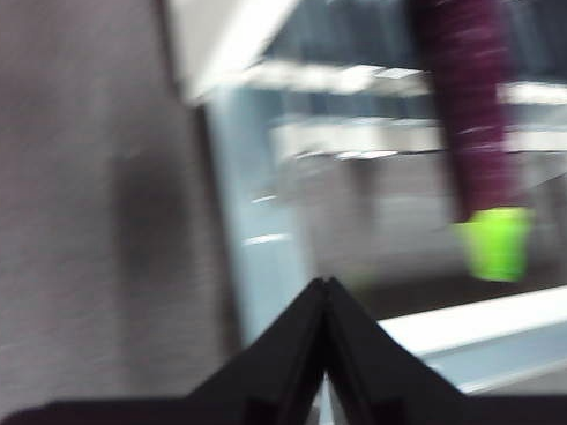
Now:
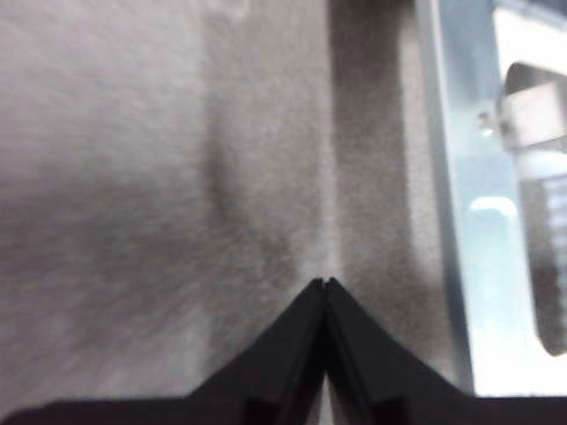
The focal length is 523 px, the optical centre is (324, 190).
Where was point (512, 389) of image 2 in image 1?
hidden
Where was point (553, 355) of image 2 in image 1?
hidden
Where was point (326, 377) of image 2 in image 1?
on the gripper
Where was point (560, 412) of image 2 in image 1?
on the gripper
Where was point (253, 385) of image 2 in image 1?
on the gripper
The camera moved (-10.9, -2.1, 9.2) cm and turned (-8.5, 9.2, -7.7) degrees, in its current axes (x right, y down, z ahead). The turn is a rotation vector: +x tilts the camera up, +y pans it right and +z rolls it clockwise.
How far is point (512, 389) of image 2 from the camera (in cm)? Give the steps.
In image 1: hidden, so can't triangulate
Depth ≈ 13.5 cm
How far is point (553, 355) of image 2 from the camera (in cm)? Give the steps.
In image 1: hidden, so can't triangulate
Depth ≈ 15.7 cm
